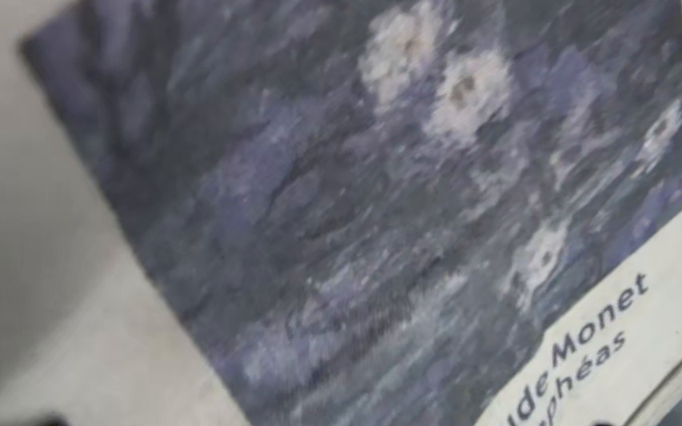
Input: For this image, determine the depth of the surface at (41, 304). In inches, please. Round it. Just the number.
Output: 3
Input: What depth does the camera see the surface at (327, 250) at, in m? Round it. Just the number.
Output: 0.11
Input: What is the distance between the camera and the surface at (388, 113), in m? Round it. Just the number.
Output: 0.11
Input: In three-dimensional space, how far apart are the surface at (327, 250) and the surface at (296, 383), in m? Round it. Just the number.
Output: 0.03
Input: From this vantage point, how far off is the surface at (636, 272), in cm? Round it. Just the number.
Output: 20
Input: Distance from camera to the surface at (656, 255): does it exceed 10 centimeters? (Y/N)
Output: Y
